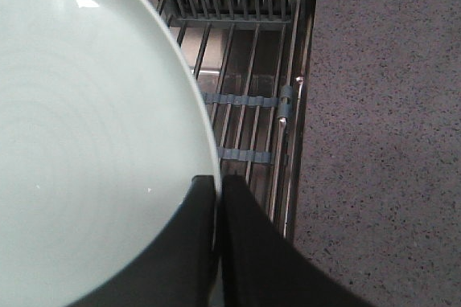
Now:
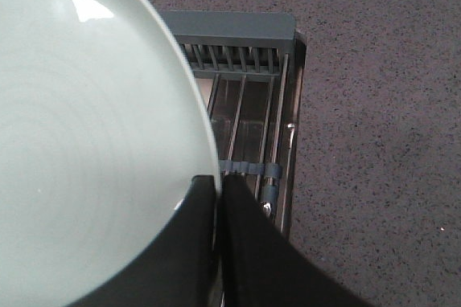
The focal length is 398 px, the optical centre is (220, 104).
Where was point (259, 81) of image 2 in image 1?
[272, 30]
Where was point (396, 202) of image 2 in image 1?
[397, 111]
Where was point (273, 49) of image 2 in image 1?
out of view
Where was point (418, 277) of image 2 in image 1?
[416, 168]
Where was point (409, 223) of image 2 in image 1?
[409, 126]
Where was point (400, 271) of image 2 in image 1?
[400, 164]
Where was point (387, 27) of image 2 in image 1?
out of view
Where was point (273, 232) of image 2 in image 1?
on the gripper
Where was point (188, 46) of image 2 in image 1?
out of view
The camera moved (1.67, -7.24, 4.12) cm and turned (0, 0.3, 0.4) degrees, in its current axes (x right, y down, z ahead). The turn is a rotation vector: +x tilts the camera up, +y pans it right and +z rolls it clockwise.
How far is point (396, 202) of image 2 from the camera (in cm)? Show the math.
In image 1: (397, 111)
Lens distortion: small
Without the rotation = (397, 111) rotated by (0, -0.3, -0.4) degrees = (395, 110)
Disparity in y = 110 − 202 = -92 px
Pixels from centre = 110 − 104 = 6 px
Depth = (focal length × move down − pixels from centre × move ahead) ÷ disparity = (398 × (-7.24) − 6 × 4.12) ÷ (-92) = (-2881.52 − 24.72) ÷ (-92) = -2906.24 ÷ (-92) = 31.6 cm
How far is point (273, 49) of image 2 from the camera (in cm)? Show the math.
In image 1: out of view, so can't triangulate
Depth ≈ 44.7 cm
